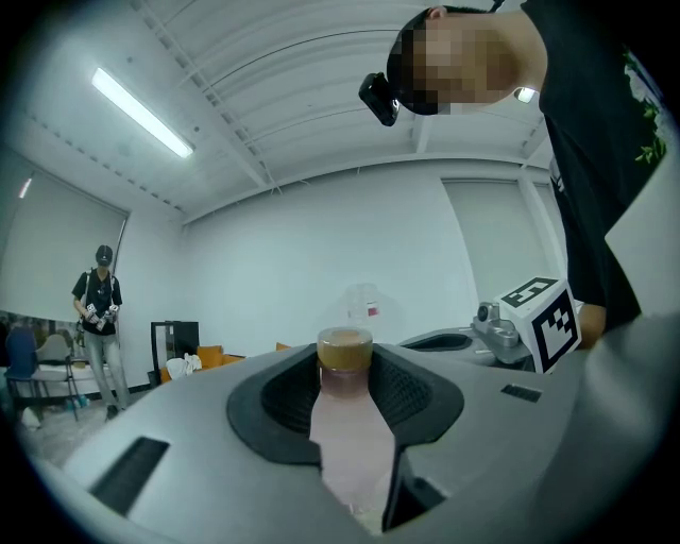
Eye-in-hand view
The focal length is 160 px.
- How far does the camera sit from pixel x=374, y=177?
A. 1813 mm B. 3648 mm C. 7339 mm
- A. 1813 mm
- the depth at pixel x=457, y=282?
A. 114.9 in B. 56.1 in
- B. 56.1 in
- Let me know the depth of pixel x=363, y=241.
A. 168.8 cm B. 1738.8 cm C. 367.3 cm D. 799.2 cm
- A. 168.8 cm
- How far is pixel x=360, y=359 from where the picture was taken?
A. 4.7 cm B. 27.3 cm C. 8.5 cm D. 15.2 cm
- C. 8.5 cm
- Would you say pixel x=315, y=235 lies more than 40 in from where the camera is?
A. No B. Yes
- B. Yes
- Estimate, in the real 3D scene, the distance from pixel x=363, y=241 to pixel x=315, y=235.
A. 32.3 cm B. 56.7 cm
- B. 56.7 cm
